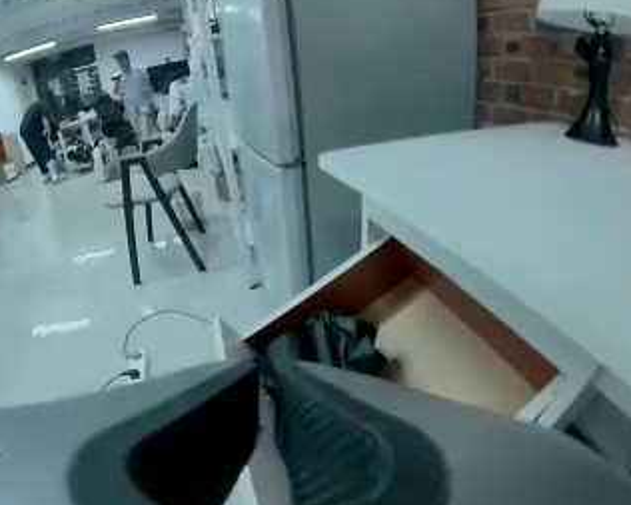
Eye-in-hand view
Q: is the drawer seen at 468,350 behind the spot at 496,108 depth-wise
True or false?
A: False
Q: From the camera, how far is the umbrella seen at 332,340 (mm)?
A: Roughly 402 mm
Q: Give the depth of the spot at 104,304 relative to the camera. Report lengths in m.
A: Roughly 1.258 m
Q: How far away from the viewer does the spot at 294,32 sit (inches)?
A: Roughly 17.1 in
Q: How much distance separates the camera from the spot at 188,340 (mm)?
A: Roughly 1096 mm
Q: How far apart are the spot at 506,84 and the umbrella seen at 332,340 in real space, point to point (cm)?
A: Roughly 74.7 cm
